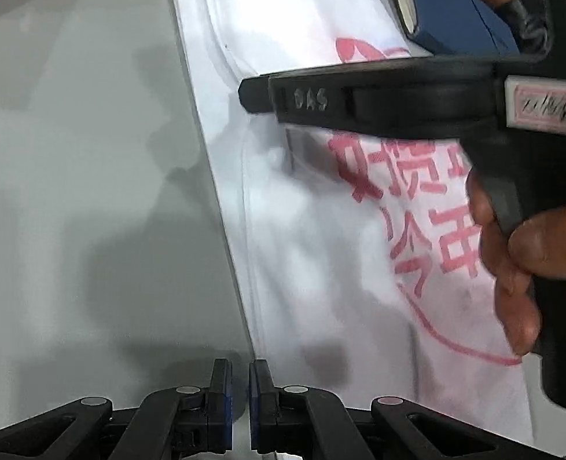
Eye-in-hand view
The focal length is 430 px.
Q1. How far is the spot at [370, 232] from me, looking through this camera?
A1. 220 mm

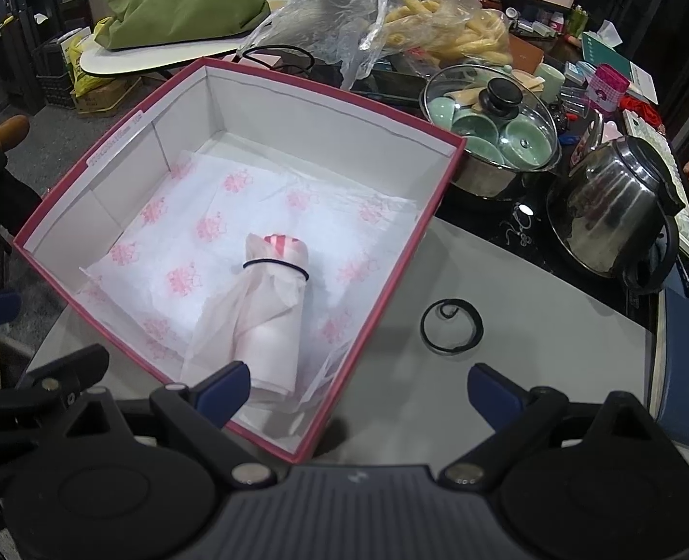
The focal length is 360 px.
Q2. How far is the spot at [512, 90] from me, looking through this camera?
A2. 288 mm

